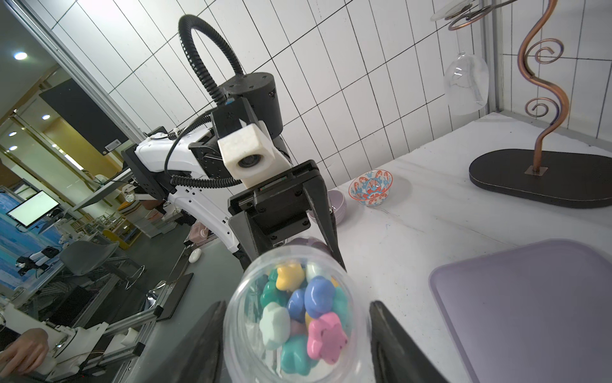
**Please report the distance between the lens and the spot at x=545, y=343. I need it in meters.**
0.273 meters.

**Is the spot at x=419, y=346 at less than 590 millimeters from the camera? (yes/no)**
Yes.

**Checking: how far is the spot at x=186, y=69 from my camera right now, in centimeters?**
61.4 centimeters.

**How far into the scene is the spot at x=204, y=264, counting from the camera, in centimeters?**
83.8 centimeters.

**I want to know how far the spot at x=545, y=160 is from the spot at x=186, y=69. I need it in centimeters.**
88.0 centimeters.

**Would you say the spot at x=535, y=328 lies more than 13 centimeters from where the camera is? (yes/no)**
Yes.

